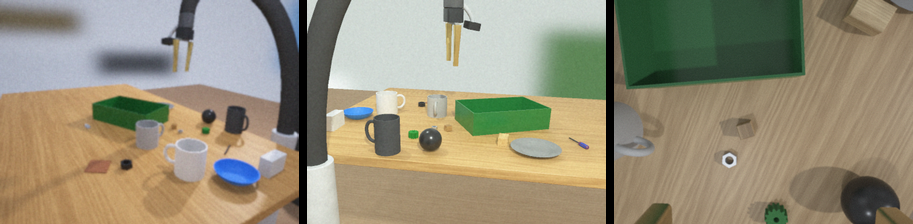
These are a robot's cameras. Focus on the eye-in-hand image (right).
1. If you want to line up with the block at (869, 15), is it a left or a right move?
Right.
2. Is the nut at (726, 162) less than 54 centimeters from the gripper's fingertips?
Yes.
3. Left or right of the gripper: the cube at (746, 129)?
Left.
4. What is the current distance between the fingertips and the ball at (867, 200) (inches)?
9 inches.
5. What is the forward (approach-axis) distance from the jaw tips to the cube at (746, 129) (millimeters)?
221 millimeters.
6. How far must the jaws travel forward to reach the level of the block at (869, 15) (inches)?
8 inches.
